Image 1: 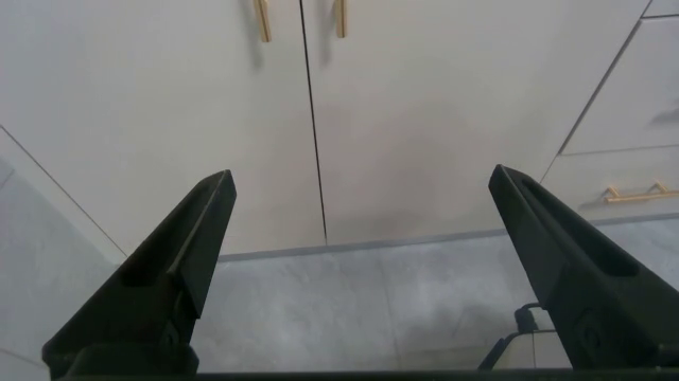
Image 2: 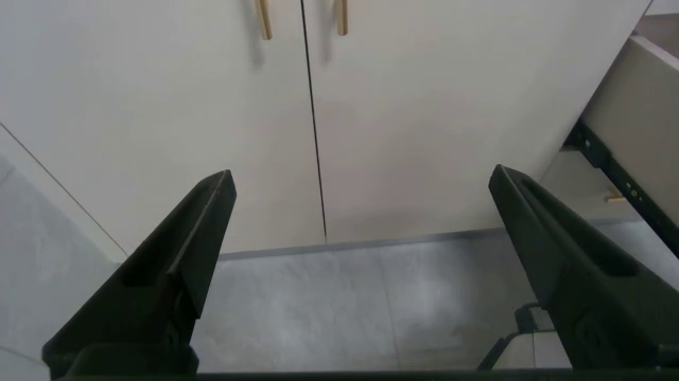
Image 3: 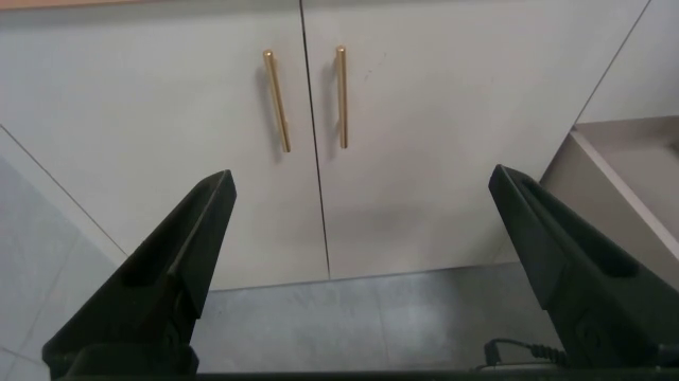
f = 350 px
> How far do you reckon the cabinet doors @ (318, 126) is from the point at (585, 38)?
That's roughly 33.0 centimeters.
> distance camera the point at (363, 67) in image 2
Roughly 39.6 centimeters.
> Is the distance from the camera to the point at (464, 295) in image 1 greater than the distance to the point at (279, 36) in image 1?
Yes.
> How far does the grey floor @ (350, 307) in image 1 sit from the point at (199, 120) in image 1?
roughly 48.5 centimeters
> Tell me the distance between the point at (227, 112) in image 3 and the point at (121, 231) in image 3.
Somewhere around 32.5 centimeters.
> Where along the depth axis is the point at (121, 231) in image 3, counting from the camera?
The depth is 57.6 centimeters.
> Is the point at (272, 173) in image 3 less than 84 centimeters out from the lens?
Yes.
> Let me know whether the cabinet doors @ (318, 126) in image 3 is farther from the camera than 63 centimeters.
No.
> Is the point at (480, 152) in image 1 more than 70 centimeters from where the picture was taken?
No.
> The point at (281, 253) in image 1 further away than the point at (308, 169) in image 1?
Yes.
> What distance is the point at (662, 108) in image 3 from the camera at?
I'd estimate 50.2 centimeters.
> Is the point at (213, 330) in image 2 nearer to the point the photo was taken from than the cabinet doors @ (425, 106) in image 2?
No.
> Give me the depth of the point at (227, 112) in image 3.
Close to 41.6 centimeters.
